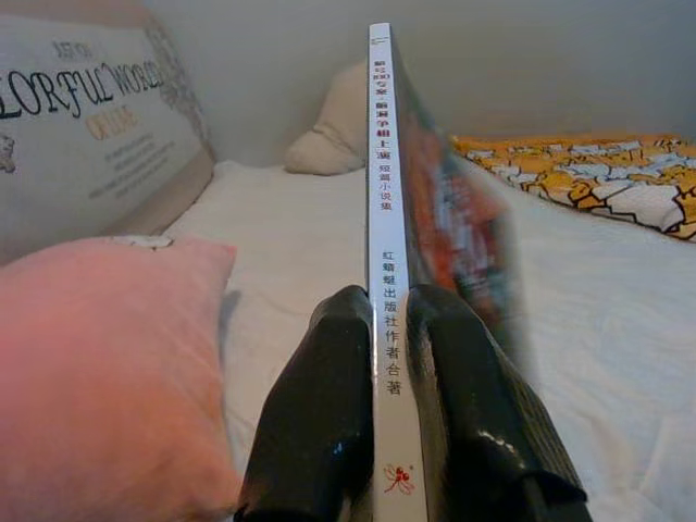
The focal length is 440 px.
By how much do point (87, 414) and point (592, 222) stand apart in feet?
2.83

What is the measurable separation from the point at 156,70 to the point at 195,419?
1004 mm

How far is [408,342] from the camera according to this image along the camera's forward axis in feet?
0.29

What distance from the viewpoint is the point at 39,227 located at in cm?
56.8

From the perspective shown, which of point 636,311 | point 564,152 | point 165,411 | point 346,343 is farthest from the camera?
point 564,152

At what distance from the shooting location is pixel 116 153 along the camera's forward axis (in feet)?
2.51

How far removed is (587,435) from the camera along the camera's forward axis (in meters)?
0.40

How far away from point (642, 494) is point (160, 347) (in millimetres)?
405

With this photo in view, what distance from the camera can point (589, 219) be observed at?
858mm

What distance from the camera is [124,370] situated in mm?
305

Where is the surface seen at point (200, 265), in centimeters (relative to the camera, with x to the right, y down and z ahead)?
(-15.8, 0.3, 46.7)

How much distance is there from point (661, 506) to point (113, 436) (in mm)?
413

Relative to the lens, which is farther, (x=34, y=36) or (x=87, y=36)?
(x=87, y=36)

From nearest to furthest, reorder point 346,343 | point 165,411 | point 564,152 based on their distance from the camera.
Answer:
point 346,343 < point 165,411 < point 564,152

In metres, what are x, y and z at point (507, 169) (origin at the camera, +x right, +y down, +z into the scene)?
(0.417, -0.251, 1.175)

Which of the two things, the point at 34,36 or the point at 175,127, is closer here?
the point at 34,36

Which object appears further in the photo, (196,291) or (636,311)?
(636,311)

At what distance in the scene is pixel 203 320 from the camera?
1.321ft

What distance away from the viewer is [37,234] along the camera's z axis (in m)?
0.56

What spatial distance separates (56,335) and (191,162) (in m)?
0.85

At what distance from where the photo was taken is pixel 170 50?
121.3 cm

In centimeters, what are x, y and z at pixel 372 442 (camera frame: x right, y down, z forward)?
(0.3, 2.6, 6.4)

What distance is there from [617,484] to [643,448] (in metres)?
0.05
